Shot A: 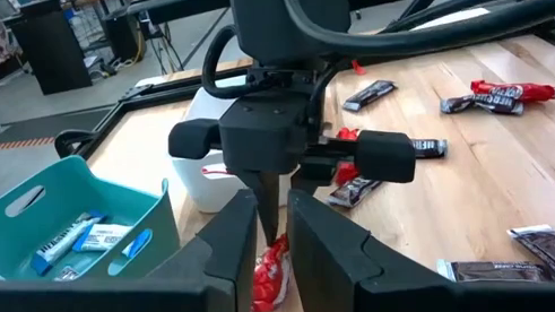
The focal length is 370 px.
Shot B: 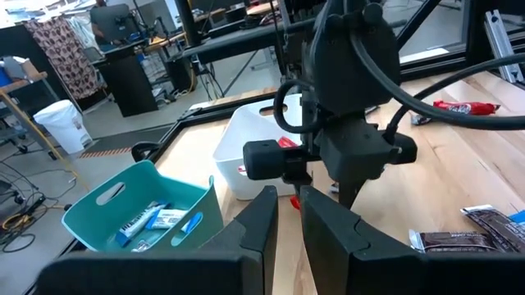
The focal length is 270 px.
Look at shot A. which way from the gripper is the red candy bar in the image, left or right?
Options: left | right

right

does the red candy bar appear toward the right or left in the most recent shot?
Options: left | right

right

